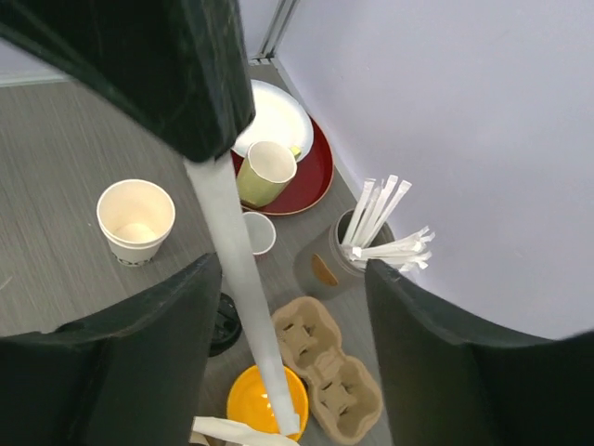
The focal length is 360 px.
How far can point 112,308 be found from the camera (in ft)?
0.295

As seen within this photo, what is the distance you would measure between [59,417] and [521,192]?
2.064 ft

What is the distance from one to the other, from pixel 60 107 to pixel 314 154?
46.6 cm

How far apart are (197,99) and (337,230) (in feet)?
1.659

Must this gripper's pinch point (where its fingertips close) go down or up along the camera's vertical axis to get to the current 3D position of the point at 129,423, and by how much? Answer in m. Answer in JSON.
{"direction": "down", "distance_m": 0.024}

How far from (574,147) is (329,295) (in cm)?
41.2

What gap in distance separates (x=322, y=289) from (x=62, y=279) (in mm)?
376

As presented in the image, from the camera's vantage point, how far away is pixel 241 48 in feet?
0.256

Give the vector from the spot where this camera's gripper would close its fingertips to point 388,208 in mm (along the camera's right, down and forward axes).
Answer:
(139, -39, 401)

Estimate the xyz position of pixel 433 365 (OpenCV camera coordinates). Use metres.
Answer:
(0.029, 0.030, 0.076)

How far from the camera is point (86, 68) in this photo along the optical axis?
7.2 cm

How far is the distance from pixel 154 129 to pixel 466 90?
602 millimetres

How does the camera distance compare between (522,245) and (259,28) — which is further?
(259,28)

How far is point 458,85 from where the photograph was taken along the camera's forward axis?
1.894 ft

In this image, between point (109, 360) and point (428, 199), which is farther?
point (428, 199)

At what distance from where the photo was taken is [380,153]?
0.744m

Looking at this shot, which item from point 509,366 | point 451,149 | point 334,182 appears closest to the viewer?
point 509,366

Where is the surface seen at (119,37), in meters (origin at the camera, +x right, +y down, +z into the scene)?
(-0.034, -0.035, 0.067)

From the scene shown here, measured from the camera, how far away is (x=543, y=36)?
47.3cm

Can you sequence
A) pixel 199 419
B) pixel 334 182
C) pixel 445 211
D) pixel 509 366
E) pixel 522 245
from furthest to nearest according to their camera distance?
1. pixel 334 182
2. pixel 445 211
3. pixel 522 245
4. pixel 199 419
5. pixel 509 366

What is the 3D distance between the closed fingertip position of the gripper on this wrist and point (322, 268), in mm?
410

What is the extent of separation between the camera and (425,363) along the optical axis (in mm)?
81

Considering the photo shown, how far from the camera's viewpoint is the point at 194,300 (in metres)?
0.114

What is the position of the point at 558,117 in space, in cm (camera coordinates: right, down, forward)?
(35.2, -14.2, 48.6)

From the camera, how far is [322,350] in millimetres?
550

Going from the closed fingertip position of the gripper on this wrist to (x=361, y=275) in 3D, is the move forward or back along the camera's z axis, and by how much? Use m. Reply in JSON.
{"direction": "forward", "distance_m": 0.378}

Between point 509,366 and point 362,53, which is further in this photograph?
point 362,53
